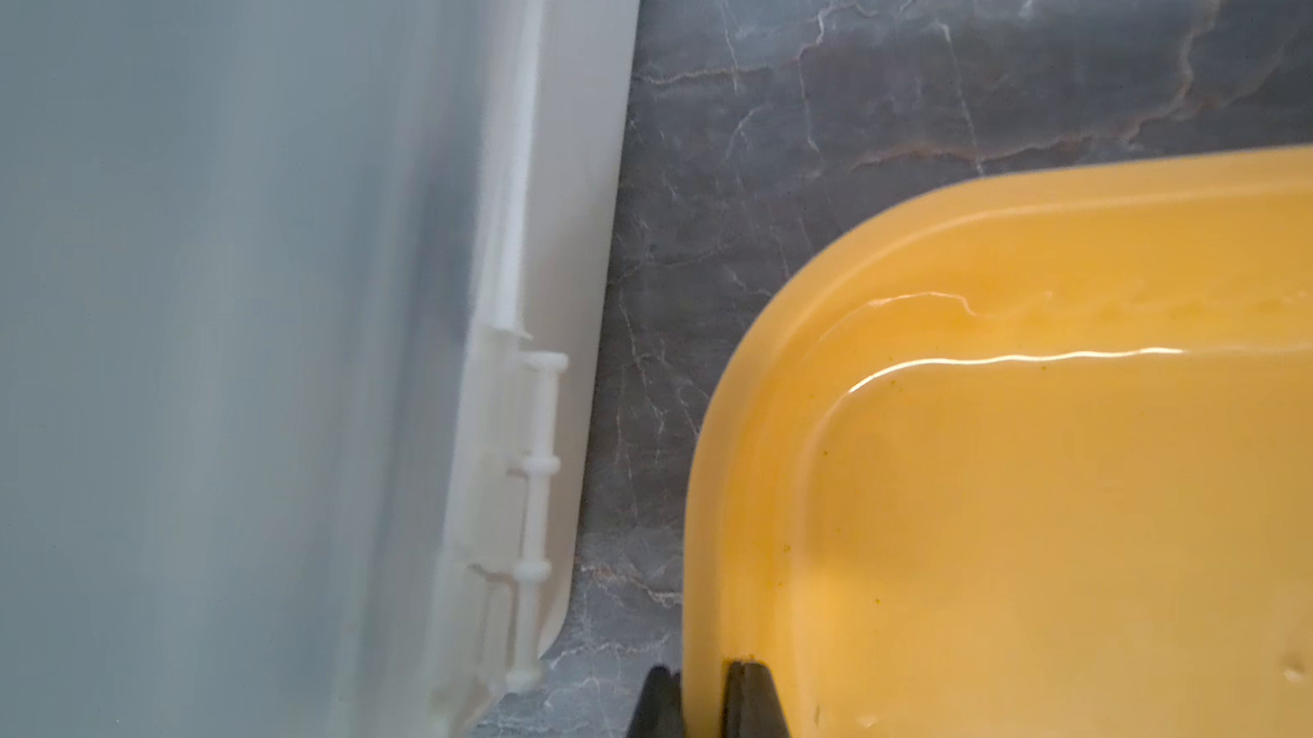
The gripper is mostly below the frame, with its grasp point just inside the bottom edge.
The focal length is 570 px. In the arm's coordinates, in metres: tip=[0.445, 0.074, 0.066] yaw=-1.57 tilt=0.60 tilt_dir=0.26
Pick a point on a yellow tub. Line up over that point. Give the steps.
Yellow tub: pixel (1094, 499)
Where the gripper would land: (733, 620)
Offset right in the image ≈ 0.083 m
Offset up in the image ≈ 0.029 m
Image right, in the arm's axes = (cos(yaw), sin(yaw)) = (cos(-1.57), sin(-1.57)) = (0.001, -1.000)
Image up, in the arm's axes = (-sin(yaw), cos(yaw)) = (1.000, 0.001)
Move = offset right × image right + offset up × image up = 0.083 × (0.001, -1.000) + 0.029 × (1.000, 0.001) = (0.029, -0.083) m
Target = tip + move = (0.445, 0.074) + (0.029, -0.083) = (0.474, -0.009) m
Length of the move = √(0.029² + (-0.083)²) = 0.088 m
Already lined up (within 0.02 m)? 0.088 ≥ 0.02, so no
